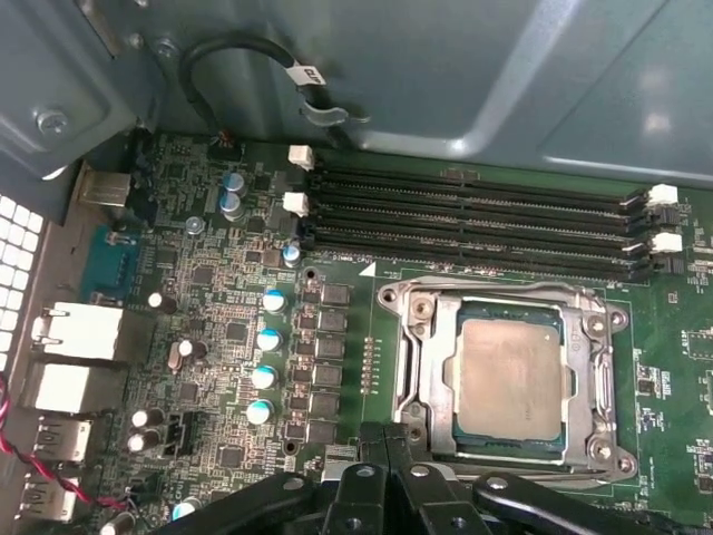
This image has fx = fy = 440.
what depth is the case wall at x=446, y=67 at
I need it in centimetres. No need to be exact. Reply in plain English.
I'd estimate 15 centimeters.

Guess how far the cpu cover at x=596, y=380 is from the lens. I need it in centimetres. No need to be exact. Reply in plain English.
Estimated at 17 centimeters.

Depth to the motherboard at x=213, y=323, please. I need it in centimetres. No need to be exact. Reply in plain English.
17 centimeters, roughly.

